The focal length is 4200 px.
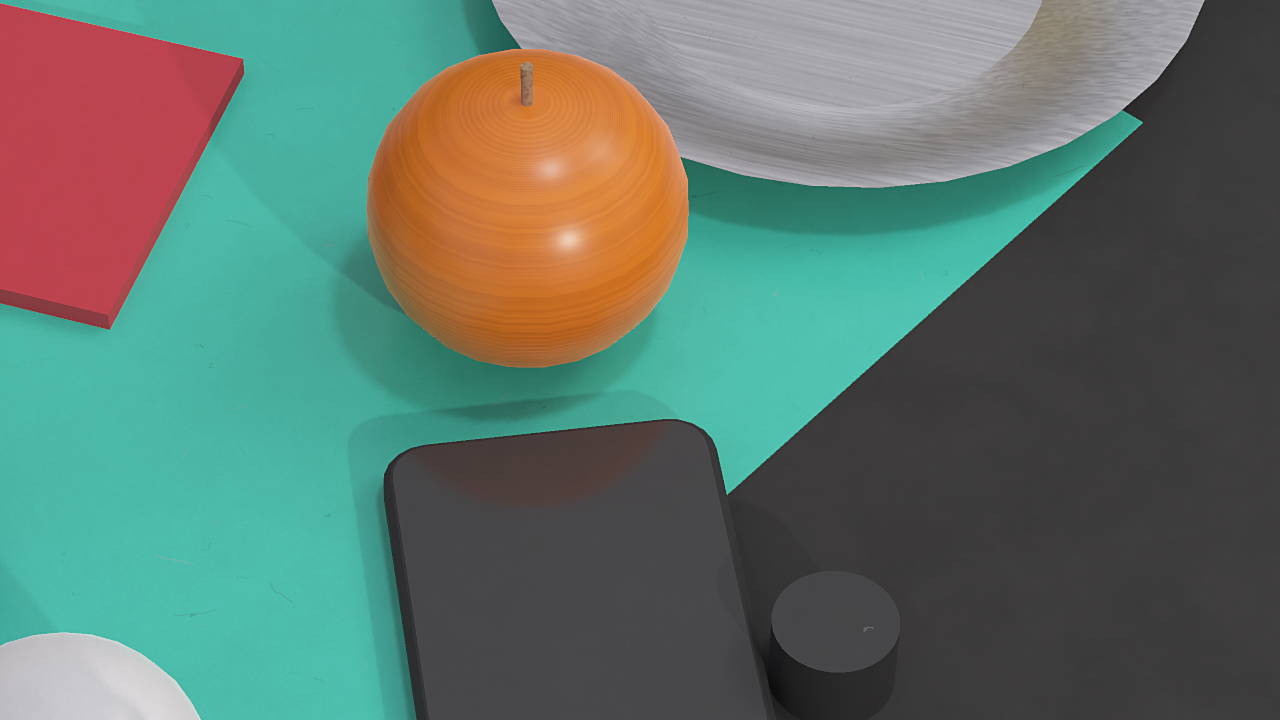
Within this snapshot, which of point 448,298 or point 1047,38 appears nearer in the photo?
point 448,298

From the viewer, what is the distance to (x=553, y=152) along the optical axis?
33.32 inches

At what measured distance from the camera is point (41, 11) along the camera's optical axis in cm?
95.8

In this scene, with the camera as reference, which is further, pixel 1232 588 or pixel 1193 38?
pixel 1193 38

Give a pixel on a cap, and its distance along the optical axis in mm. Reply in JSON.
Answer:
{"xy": [833, 647], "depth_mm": 818}

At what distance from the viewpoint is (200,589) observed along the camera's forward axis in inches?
33.36

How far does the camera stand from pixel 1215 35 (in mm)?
959

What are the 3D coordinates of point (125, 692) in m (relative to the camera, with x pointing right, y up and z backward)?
(-0.093, -0.060, -0.763)

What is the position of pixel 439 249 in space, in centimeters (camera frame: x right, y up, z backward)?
(-4.1, 2.2, -84.9)

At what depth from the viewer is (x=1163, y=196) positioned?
925 mm

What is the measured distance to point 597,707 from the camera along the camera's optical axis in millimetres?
819

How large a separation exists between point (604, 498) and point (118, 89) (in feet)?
0.531

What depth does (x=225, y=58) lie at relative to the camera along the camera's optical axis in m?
0.942

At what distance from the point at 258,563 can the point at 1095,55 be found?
22.6 cm

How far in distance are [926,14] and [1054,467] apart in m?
0.133

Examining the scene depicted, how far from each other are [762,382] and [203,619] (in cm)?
13.1

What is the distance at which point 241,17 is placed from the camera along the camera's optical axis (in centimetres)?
95.8

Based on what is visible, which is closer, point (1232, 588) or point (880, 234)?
point (1232, 588)
